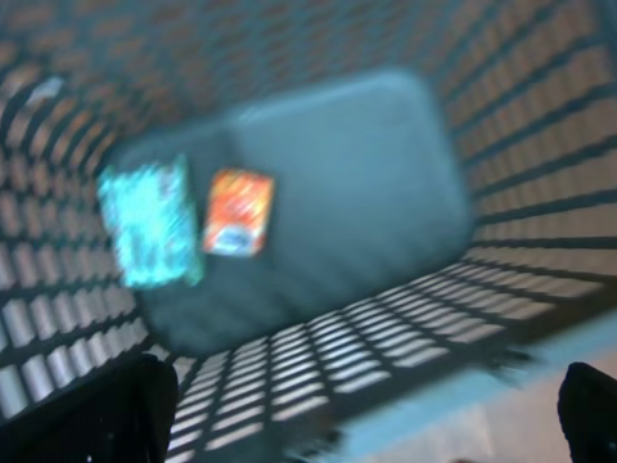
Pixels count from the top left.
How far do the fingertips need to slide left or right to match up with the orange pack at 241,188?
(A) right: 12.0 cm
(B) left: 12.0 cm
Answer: B
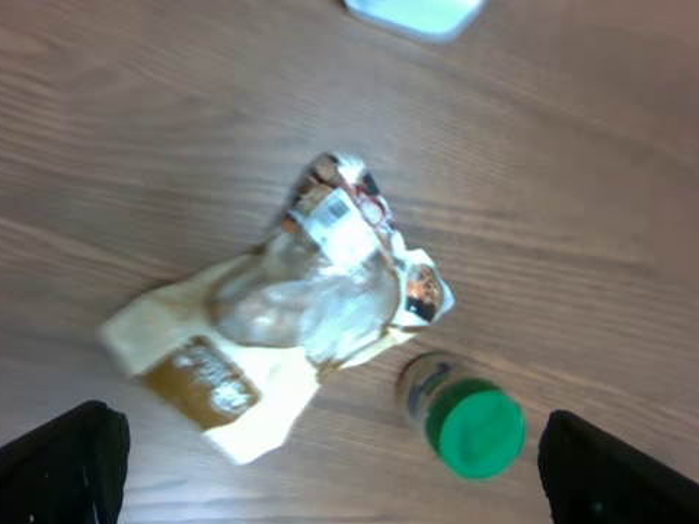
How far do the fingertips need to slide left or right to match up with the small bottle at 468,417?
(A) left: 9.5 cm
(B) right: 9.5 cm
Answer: B
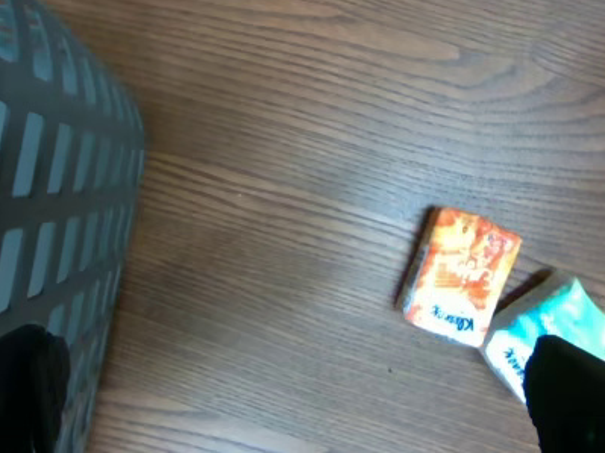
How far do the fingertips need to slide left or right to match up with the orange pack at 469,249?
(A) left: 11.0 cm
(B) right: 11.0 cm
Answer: B
